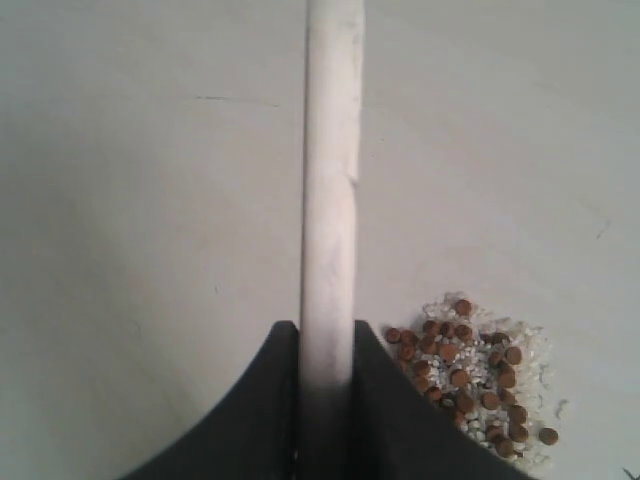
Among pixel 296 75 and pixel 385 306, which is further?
pixel 296 75

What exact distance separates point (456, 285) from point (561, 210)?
2.88 inches

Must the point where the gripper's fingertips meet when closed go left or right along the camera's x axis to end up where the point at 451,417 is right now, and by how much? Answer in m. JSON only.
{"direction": "right", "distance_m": 0.057}

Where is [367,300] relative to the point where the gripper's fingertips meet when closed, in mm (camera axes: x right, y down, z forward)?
(24, 8, 140)

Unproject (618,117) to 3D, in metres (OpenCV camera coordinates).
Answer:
(0.178, -0.061, 0.296)

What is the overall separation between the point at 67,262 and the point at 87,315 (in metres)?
0.042

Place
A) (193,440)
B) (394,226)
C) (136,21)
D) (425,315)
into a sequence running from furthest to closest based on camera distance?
(136,21), (394,226), (425,315), (193,440)

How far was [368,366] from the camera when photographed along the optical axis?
94 millimetres

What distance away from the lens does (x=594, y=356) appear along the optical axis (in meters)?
0.229

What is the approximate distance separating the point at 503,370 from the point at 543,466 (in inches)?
1.58

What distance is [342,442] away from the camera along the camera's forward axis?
0.301ft

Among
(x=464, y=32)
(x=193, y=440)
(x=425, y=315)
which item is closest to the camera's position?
(x=193, y=440)

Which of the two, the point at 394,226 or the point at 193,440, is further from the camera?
the point at 394,226

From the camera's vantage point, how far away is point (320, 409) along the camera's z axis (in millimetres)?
90

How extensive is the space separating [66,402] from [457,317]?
0.205 metres

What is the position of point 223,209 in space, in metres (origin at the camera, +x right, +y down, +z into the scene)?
(-0.059, -0.007, 0.306)

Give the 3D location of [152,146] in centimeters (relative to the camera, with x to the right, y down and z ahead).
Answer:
(-11.5, -5.2, 34.4)

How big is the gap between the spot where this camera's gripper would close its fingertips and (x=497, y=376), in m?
0.136

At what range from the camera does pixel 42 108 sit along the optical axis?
1.258ft

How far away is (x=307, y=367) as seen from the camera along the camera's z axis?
0.090 metres

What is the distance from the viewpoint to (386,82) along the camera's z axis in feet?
1.118

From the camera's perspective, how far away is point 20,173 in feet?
1.147

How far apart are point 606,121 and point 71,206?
1.109ft

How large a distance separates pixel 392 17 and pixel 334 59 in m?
0.321

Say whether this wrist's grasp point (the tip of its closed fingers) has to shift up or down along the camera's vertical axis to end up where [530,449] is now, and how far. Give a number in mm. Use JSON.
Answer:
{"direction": "down", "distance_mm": 63}

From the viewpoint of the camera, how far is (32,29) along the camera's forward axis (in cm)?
44.3

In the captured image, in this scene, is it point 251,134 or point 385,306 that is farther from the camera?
point 251,134
